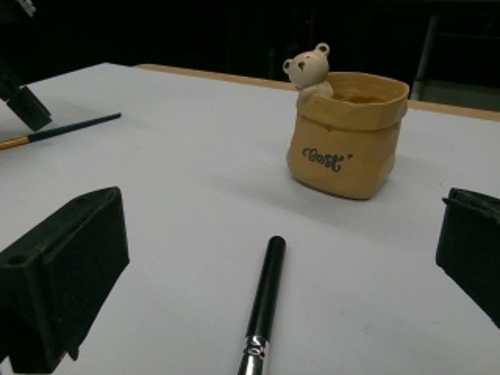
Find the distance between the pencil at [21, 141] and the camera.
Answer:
371 mm
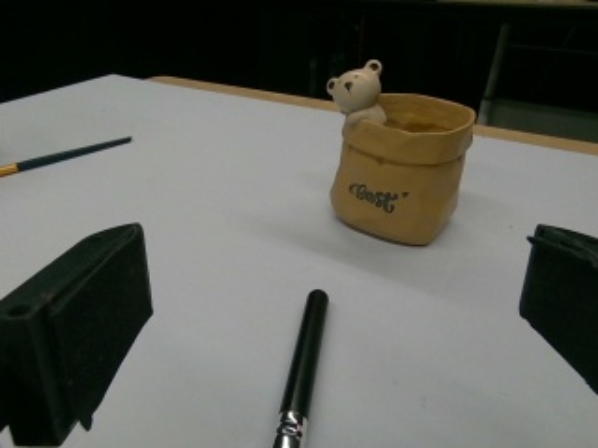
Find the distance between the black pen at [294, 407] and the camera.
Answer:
156 mm
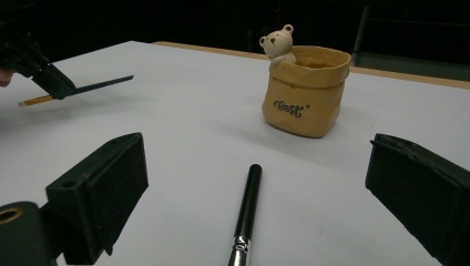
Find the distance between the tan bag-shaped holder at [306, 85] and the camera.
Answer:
221 mm
